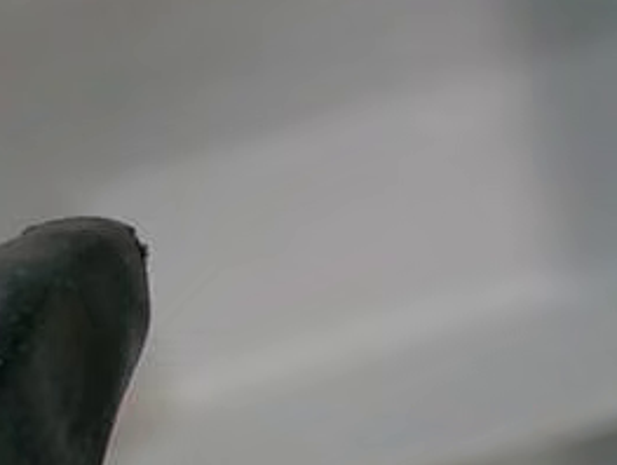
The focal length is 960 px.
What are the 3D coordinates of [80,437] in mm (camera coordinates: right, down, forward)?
(-19, 18, 85)

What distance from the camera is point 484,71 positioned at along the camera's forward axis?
12.12 inches

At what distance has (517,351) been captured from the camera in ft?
1.120

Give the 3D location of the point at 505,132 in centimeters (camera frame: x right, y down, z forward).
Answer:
(6.7, -3.4, 32.0)

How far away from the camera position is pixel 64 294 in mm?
81

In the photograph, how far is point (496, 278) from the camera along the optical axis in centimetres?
34.7

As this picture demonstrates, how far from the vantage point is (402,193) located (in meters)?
0.331

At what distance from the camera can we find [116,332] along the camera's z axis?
95 mm

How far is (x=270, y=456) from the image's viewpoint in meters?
0.340

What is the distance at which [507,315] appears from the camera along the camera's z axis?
1.150ft

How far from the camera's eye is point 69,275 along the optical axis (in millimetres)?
83
